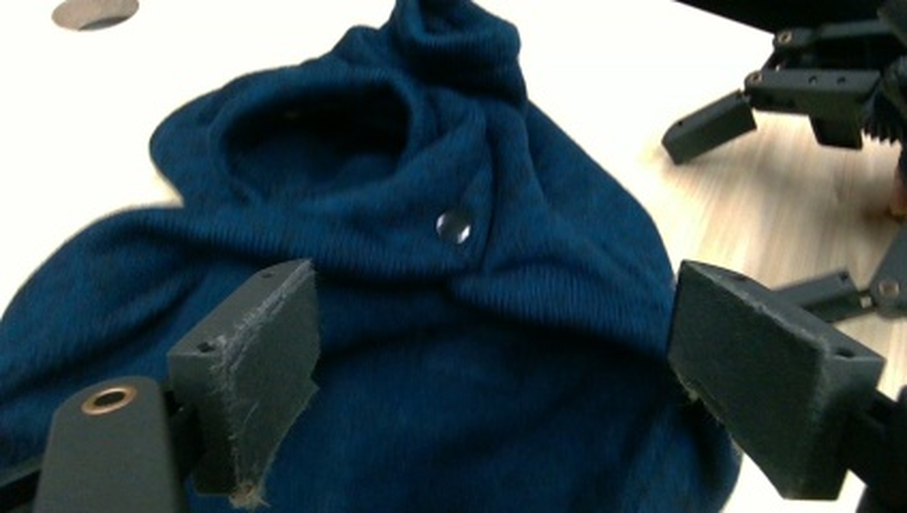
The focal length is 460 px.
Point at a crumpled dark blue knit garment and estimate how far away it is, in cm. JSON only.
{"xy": [428, 266], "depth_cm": 15.1}
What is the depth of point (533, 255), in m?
0.155
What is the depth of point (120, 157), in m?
0.225
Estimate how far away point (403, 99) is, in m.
0.181
